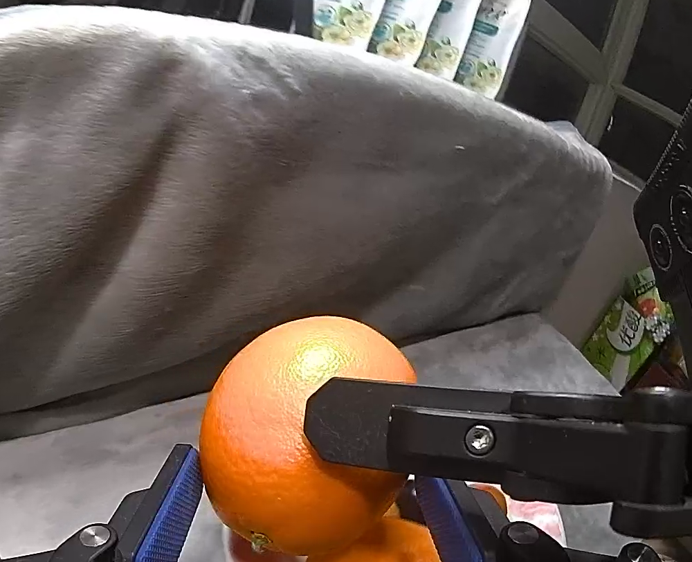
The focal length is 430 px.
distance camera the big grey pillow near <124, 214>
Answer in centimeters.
14.9 cm
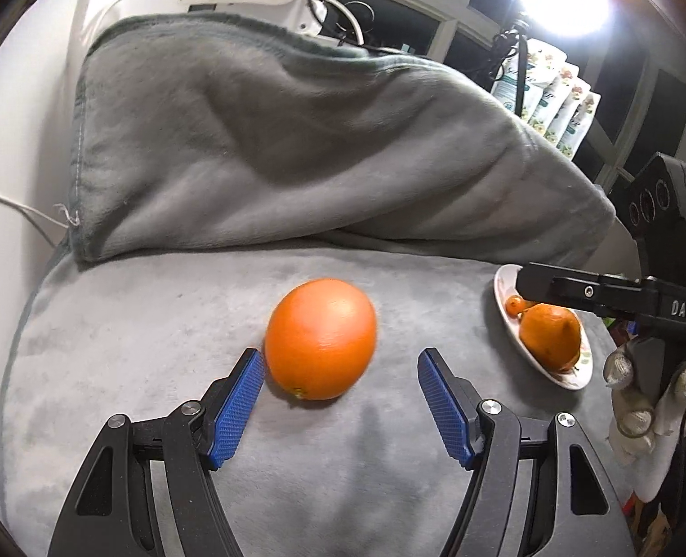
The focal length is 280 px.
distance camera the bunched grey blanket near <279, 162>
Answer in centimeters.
20.8 cm
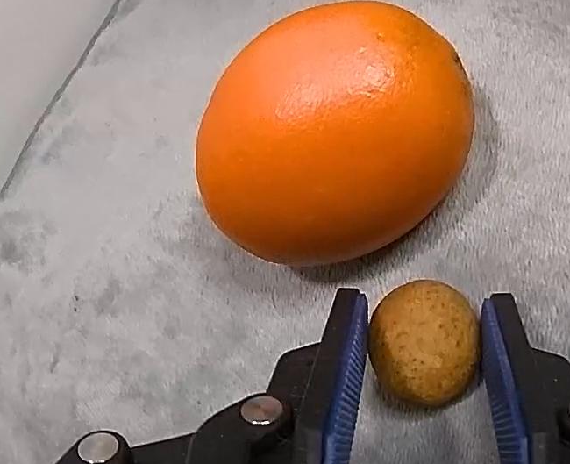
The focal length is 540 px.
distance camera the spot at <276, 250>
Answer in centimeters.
13.6 cm
